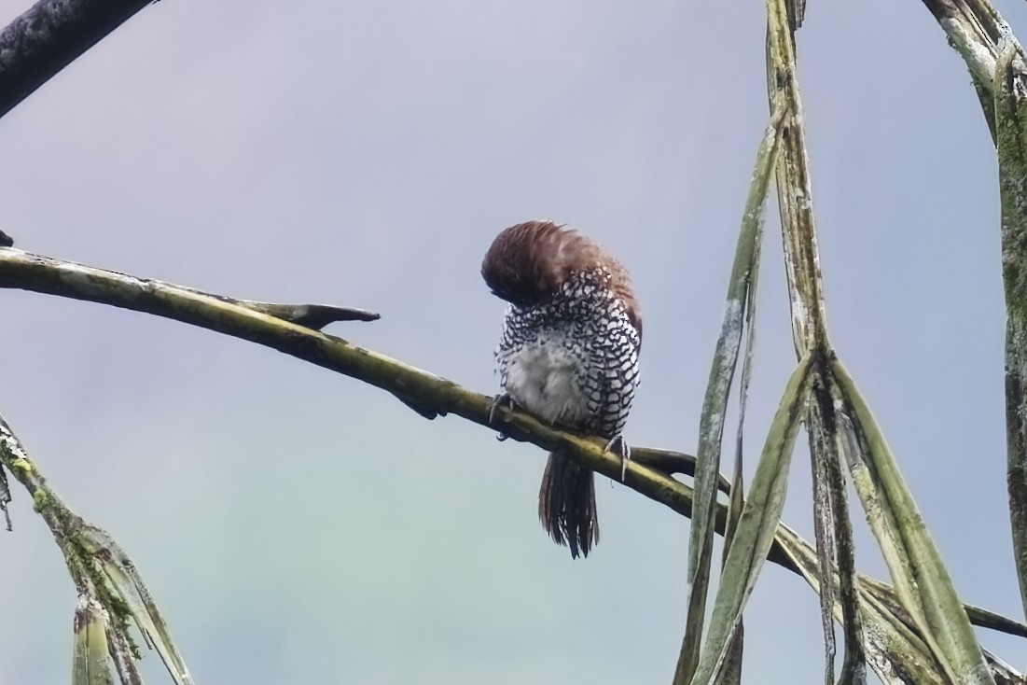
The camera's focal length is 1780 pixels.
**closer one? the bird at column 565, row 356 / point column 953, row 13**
Point column 953, row 13.

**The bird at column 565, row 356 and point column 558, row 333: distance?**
0.009 m.

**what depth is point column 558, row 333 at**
0.547 m.

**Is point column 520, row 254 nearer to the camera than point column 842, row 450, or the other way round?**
Point column 842, row 450.

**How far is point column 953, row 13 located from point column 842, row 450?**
0.075 m.

